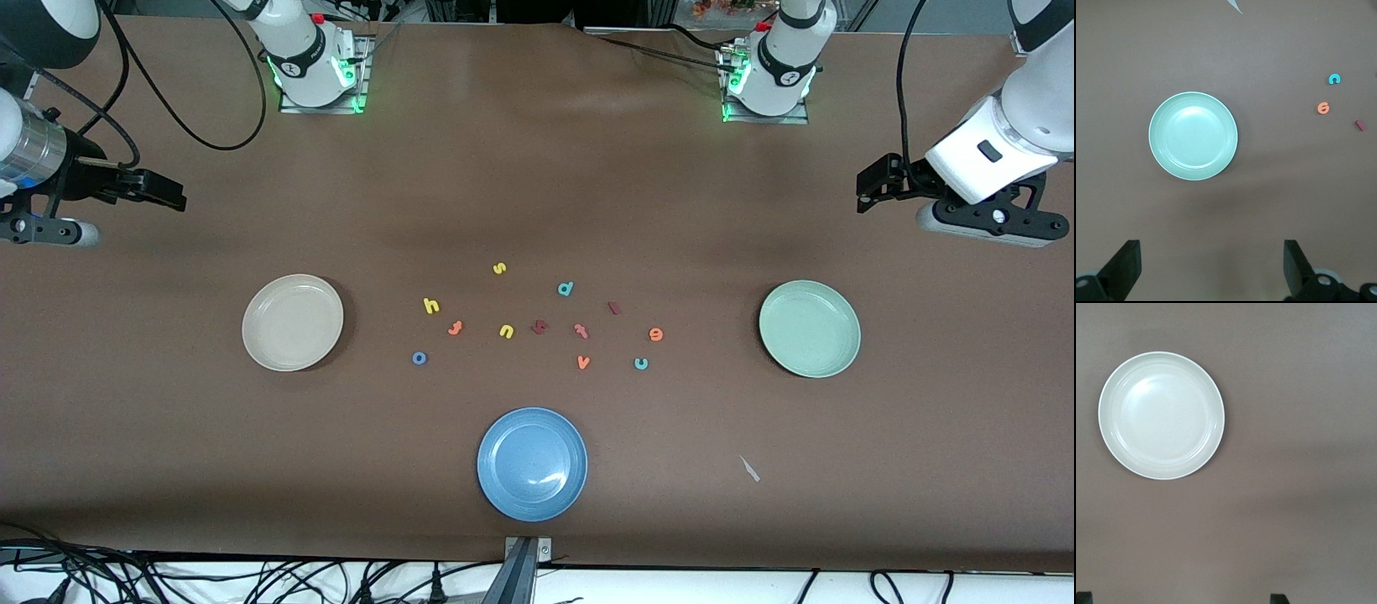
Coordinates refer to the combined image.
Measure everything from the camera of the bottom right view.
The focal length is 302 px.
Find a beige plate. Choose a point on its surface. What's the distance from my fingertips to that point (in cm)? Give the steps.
Where the fingertips would meet: at (1184, 600), depth ≈ 16.4 cm
Beige plate: at (1162, 416), depth ≈ 49.3 cm
Forward = object depth − fingertip depth = 49.3 − 16.4 = 32.9 cm
Right of the fingertips ≈ -5.8 cm
Down from the fingertips ≈ -18.1 cm
Total distance = √(forward² + right² + down²) = √(32.9² + (-5.8)² + (-18.1)²) = 38.0 cm
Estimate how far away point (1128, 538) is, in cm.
56.9
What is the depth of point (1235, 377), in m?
0.481
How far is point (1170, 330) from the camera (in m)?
0.457
